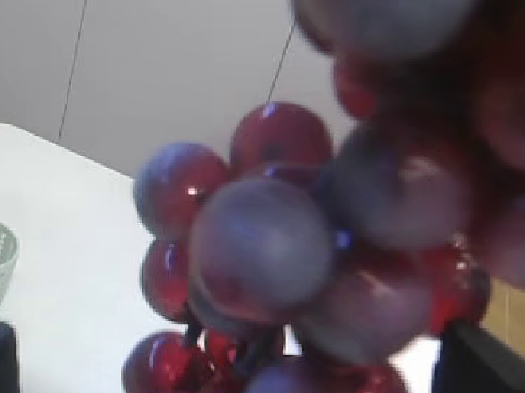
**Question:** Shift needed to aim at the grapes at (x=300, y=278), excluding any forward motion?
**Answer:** right: 0.4 in, up: 1.1 in

